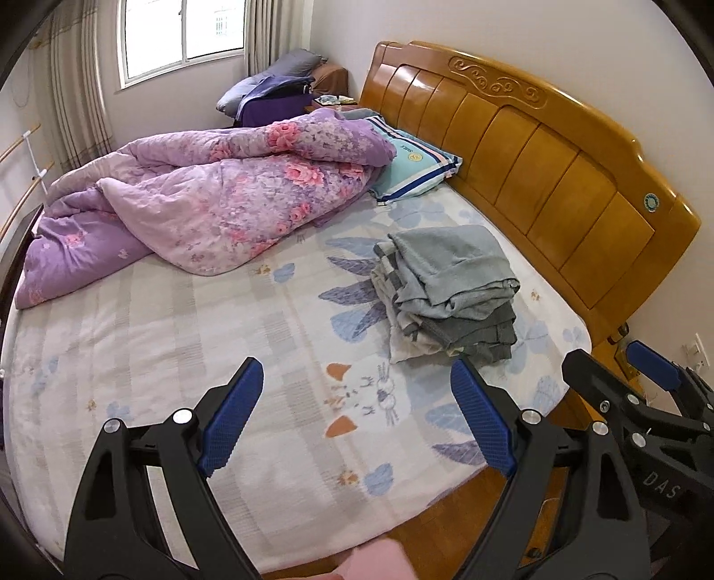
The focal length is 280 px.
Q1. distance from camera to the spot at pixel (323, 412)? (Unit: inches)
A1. 19.3 in

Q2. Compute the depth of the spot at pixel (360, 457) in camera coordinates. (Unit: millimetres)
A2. 439 mm

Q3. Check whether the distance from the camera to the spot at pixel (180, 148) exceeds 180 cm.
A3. no

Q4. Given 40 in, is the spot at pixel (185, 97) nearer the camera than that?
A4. no

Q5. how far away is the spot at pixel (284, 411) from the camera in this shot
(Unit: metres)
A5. 0.480 m

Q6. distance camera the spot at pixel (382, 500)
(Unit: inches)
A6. 15.3 in

